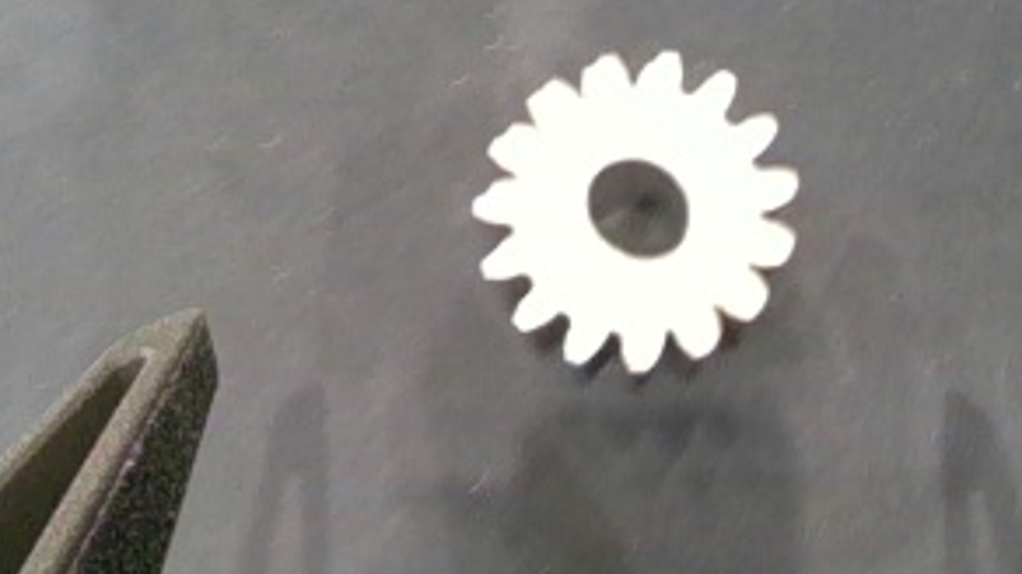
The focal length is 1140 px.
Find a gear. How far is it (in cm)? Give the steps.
Location: (631, 131)
Opposite edges: (529, 105), (744, 321)
Span in pixels = √((744 − 529)² + (321 − 105)²) = 305 px
Real span ≈ 4.2 cm
Depth = focal length × real span / span in pixels = 1140 × 4.2 / 305 = 15.7 cm
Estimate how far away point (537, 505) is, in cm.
17.7
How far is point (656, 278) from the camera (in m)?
0.154
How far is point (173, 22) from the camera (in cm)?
18.2
